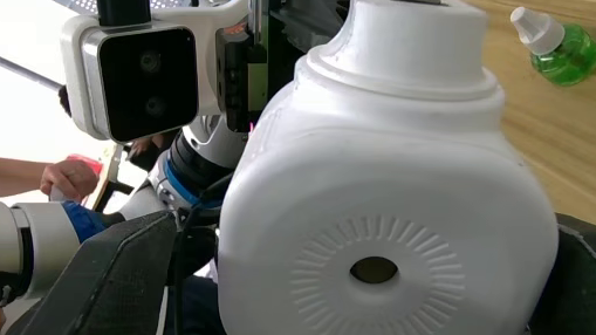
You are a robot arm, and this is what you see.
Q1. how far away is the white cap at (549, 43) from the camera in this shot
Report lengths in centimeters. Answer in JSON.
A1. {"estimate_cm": 36.6}

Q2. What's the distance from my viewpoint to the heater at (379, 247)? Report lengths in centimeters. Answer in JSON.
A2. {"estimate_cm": 7.8}

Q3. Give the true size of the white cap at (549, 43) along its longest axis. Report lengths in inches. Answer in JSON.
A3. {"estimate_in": 1.8}

